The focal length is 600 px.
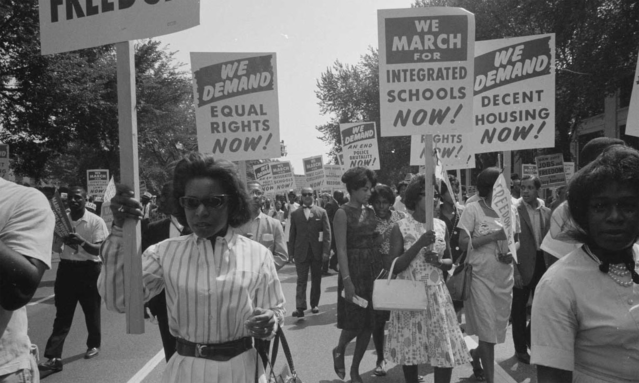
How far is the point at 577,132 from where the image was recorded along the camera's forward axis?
33.3 metres

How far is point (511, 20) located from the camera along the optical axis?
83.8 ft

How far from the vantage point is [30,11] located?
1958 cm

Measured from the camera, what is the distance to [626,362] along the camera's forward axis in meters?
2.04

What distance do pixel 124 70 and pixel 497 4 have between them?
26487 millimetres

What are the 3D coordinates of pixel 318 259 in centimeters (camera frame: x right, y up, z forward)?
(-2, -110, 976)

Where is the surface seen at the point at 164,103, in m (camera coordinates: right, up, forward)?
(-7.87, 4.49, 30.42)

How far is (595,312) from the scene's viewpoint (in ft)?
6.68

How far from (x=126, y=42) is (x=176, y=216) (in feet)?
2.90

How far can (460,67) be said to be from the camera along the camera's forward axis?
541cm

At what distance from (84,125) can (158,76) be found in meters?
8.43

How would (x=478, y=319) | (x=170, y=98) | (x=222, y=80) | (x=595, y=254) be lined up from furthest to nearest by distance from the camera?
1. (x=170, y=98)
2. (x=222, y=80)
3. (x=478, y=319)
4. (x=595, y=254)

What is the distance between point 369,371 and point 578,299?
15.1 feet

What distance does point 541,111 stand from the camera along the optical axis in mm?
7035

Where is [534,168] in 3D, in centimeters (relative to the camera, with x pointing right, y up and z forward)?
(572, 60, 1598)

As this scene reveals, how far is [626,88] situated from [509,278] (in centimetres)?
1891

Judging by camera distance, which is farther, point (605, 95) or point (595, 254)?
point (605, 95)

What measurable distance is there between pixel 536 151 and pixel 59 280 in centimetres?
3067

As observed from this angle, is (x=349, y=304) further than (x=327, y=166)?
No

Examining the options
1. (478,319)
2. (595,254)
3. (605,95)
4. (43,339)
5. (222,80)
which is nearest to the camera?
(595,254)

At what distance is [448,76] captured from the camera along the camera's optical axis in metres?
5.42

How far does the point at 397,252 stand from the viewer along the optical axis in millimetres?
5059

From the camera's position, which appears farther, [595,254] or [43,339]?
[43,339]
